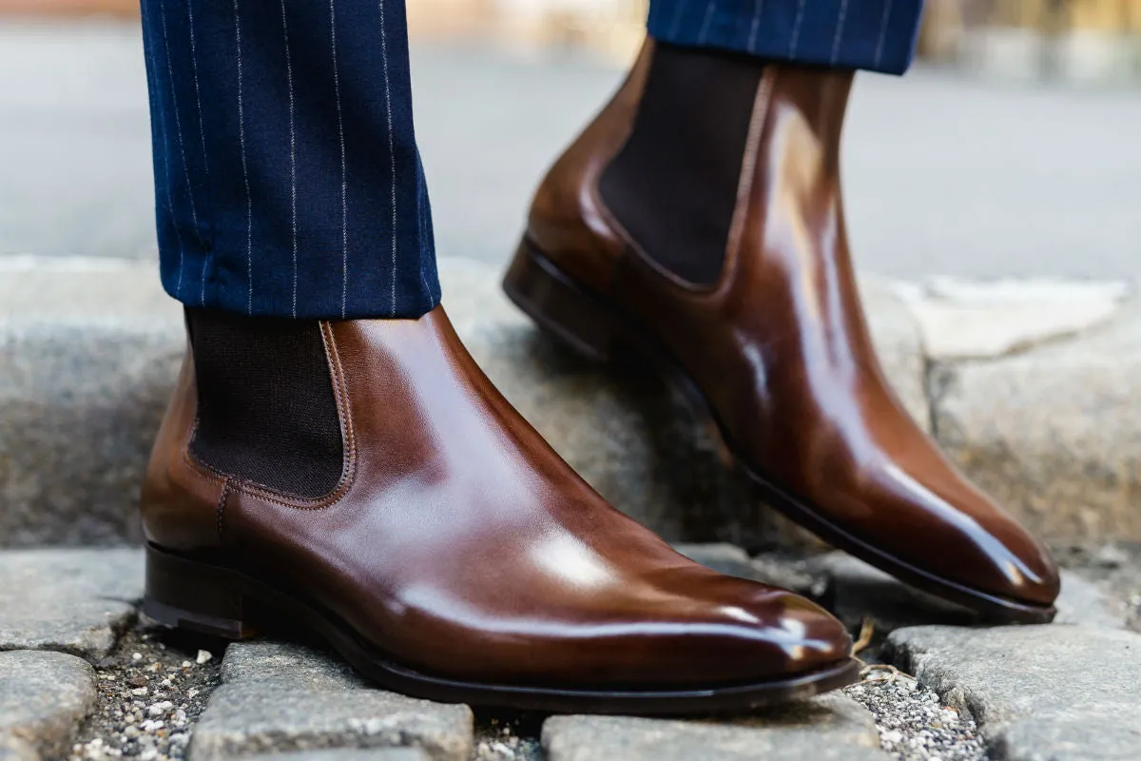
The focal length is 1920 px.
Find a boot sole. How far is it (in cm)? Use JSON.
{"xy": [262, 607], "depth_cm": 76.3}
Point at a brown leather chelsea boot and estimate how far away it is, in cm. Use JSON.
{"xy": [438, 536], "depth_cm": 71.9}
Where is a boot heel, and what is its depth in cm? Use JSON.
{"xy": [559, 303], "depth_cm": 95.5}
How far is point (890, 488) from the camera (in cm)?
82.5
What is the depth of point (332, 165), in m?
0.720
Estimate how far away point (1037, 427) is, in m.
0.979
